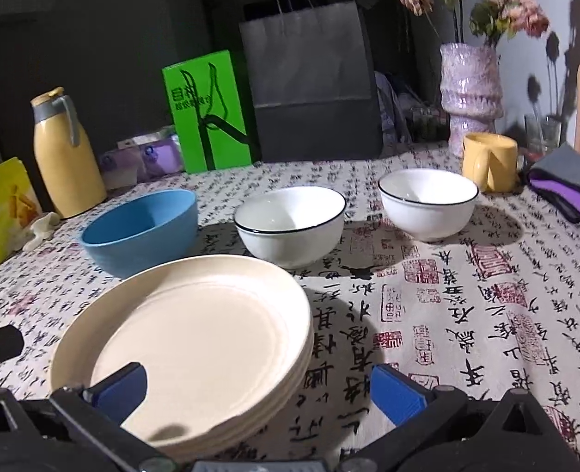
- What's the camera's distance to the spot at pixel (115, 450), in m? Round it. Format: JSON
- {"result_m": 0.05}
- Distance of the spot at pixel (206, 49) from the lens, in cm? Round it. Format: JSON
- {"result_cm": 324}
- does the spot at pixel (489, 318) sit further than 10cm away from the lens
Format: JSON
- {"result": true}
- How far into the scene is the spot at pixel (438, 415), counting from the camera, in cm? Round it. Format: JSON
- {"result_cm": 7}
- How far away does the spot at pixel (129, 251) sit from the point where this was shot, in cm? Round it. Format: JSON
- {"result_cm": 33}
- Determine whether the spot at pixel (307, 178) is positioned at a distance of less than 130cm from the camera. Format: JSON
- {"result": true}
